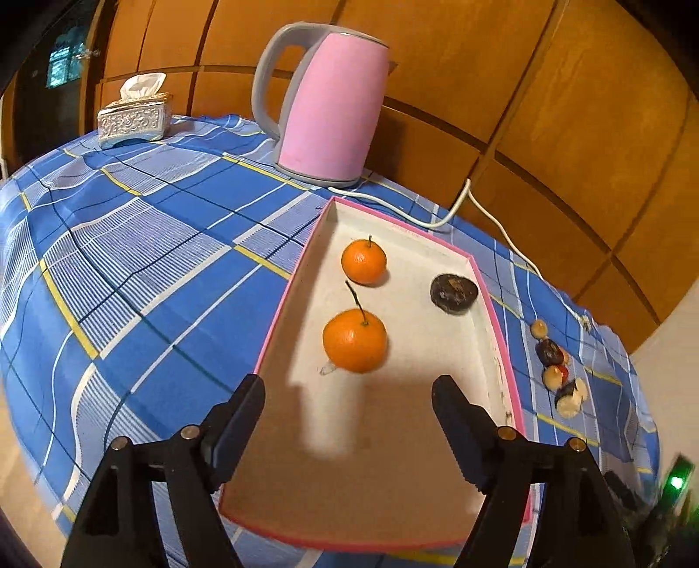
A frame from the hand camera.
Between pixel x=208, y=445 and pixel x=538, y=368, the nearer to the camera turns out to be pixel x=208, y=445.
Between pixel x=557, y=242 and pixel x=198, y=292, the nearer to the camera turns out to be pixel x=198, y=292.
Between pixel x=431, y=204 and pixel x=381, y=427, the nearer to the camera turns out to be pixel x=381, y=427.
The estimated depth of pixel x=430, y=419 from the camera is 17.0 cm.
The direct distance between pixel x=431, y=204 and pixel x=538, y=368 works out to 34.2 cm.
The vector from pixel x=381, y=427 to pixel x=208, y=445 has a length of 11.8 cm.
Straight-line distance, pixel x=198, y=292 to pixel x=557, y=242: 63.1 cm.
